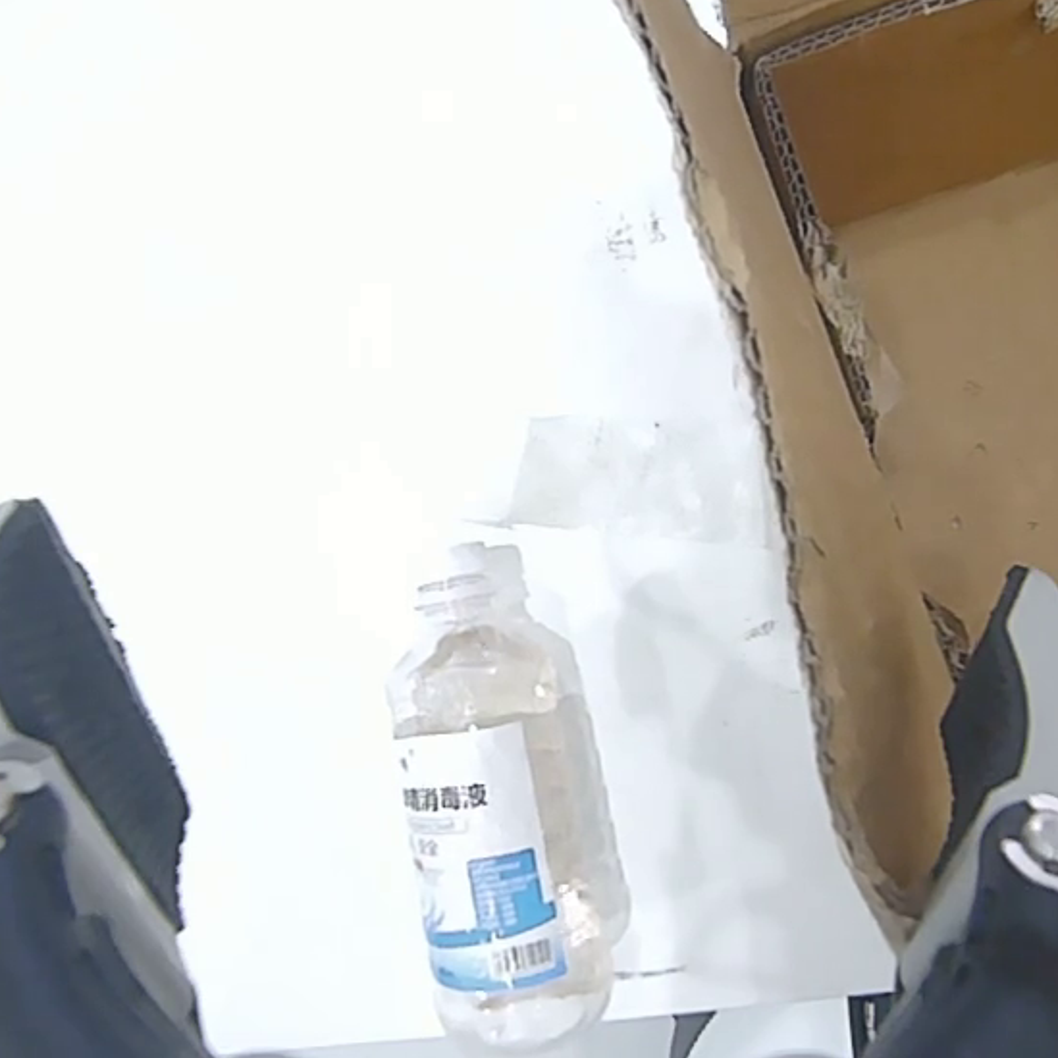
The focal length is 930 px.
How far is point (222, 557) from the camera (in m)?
0.39
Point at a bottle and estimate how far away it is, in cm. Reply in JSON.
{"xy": [511, 843], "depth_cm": 31.6}
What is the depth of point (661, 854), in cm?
37.1
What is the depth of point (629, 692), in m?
0.37
